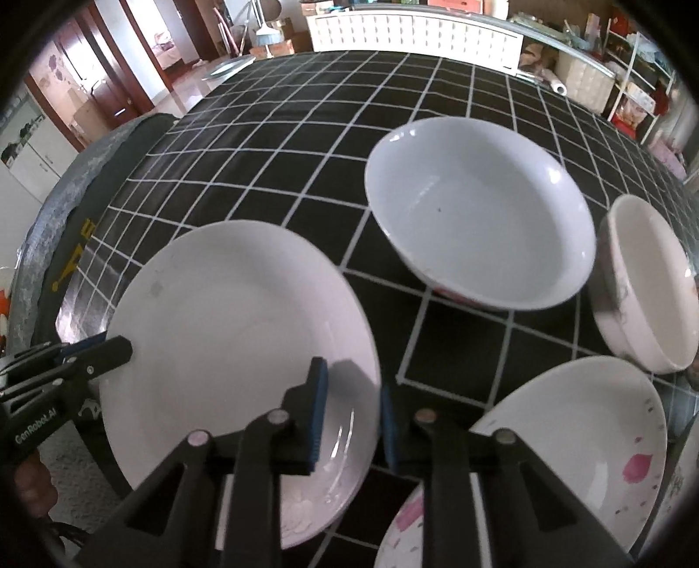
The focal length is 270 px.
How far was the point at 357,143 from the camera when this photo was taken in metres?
0.198

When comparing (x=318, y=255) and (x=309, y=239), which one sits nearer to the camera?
(x=318, y=255)

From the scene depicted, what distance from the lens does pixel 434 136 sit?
125 mm

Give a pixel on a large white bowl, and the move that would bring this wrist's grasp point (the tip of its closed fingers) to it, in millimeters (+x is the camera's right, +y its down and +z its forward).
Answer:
(481,210), offset (77, -88, 12)

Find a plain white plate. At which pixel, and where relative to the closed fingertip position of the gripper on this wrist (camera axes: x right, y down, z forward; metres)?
(236, 332), offset (-0.066, -0.016, 0.013)

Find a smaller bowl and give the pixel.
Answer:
(647, 284)

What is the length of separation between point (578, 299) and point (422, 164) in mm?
134

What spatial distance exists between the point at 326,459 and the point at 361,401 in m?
0.033

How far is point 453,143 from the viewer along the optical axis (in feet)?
0.419

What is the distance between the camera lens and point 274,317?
0.458 ft

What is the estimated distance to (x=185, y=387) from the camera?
0.446 feet

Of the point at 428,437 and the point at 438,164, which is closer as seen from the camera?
the point at 428,437

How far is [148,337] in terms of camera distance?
142 mm

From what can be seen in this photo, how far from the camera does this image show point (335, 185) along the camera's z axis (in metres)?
0.183

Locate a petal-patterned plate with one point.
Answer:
(590, 437)

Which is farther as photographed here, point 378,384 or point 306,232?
point 306,232

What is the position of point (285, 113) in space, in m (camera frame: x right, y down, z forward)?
(-0.071, -0.199, 0.236)

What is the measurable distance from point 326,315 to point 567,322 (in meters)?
0.146

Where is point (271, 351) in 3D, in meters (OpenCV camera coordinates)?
(-0.042, 0.030, 0.135)

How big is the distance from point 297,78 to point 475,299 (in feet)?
1.236

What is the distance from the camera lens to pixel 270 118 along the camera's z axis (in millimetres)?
236
